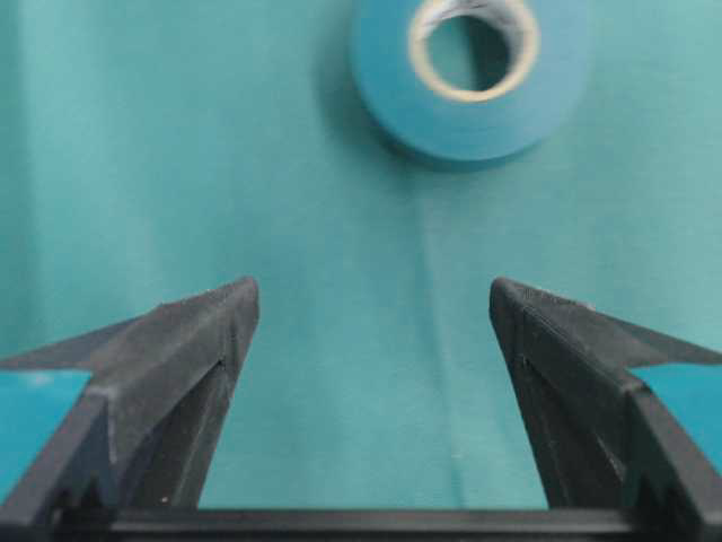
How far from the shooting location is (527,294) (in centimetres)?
14.5

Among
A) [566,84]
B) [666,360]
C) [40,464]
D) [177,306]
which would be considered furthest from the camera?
[566,84]

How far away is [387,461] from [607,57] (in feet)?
0.481

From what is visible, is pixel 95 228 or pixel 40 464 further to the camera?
pixel 95 228

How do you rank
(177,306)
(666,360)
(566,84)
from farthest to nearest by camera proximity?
(566,84) > (177,306) > (666,360)

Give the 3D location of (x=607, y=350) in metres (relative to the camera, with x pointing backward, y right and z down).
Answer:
(-0.109, 0.039, 0.013)

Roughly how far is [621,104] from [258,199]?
12.0 cm

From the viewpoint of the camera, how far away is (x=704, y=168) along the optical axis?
228 mm

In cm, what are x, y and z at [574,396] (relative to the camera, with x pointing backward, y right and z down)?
(-11.4, 3.6, 2.1)

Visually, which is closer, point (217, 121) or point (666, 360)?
point (666, 360)

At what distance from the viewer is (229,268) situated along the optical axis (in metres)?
0.227

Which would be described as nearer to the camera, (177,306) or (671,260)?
(177,306)

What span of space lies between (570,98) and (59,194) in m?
0.161

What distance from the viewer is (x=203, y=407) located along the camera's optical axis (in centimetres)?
13.8

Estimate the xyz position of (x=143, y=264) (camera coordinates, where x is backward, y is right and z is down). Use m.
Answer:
(-0.227, -0.065, 0.000)

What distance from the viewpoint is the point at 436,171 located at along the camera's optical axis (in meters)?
0.229

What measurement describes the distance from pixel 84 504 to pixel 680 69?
22.0cm

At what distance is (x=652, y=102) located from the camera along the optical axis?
23.0 cm

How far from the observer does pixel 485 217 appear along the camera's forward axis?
227mm

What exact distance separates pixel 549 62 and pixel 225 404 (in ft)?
0.455

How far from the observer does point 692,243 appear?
0.740 feet

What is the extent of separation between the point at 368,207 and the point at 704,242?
0.350 ft

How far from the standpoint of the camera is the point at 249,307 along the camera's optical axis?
165 millimetres
